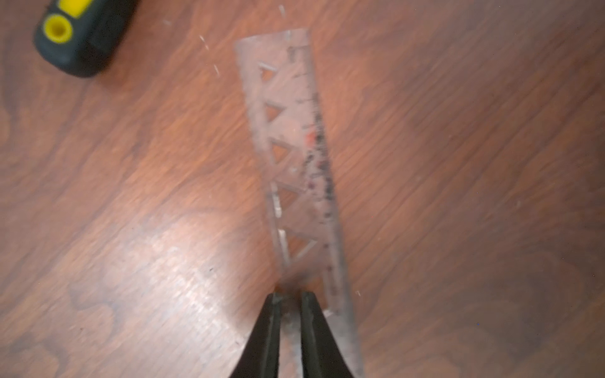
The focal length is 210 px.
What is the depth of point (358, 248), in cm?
9.5
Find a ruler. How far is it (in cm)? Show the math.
Position in the image: (276, 59)
Opposite edges: (268, 213), (335, 202)
Apparent span = sqrt((335 - 268)^2 + (213 - 202)^2) = 68 px
True span: about 2.9 cm
Depth = focal length * true span / apparent span = 210 * 2.9 / 68 = 9.0 cm
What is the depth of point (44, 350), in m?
0.091
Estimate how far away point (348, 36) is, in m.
0.085
